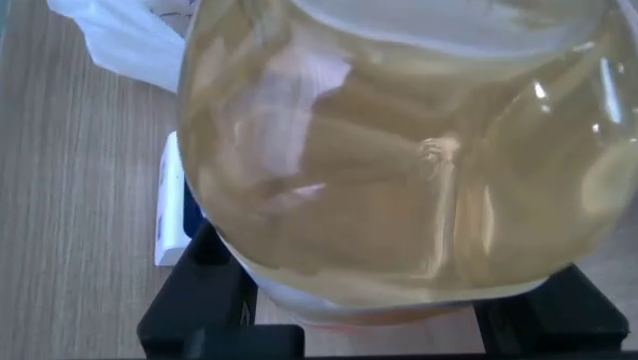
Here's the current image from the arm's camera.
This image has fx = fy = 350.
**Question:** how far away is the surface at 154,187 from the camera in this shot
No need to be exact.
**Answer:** 0.30 m

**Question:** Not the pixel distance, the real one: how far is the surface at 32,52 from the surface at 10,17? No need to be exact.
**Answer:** 0.04 m

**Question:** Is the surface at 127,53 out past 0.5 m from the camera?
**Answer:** no

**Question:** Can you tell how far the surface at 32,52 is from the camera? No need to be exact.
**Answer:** 0.30 m

